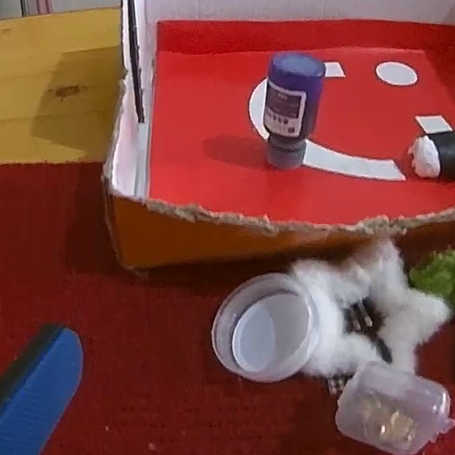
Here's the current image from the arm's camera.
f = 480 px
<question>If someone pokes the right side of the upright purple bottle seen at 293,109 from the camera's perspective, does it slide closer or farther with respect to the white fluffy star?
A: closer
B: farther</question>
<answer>B</answer>
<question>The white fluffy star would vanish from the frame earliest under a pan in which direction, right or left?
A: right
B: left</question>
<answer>B</answer>
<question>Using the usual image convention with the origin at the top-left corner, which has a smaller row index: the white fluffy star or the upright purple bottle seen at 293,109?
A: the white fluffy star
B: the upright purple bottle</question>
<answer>B</answer>
